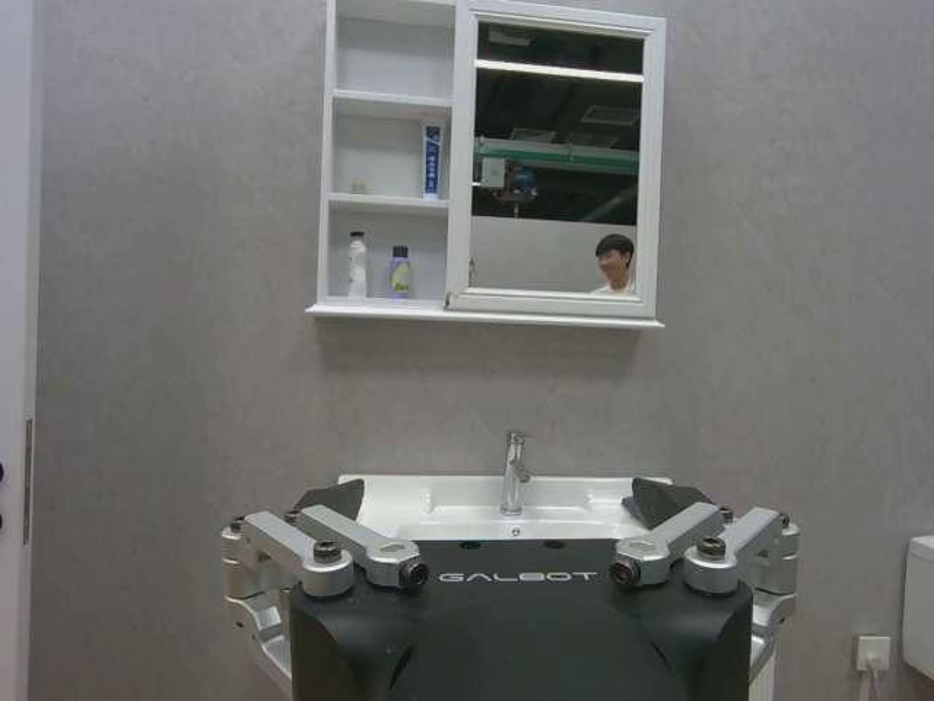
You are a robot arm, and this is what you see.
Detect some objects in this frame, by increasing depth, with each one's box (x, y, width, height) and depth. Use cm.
1. white bottle: [347, 231, 21, 67], 124.9 cm
2. white mirror cabinet: [308, 0, 357, 329], 125.6 cm
3. purple bottle: [390, 245, 22, 54], 125.9 cm
4. white sink: [340, 475, 305, 65], 128.2 cm
5. chrome faucet: [501, 431, 29, 85], 129.2 cm
6. white power plug: [855, 635, 37, 37], 147.4 cm

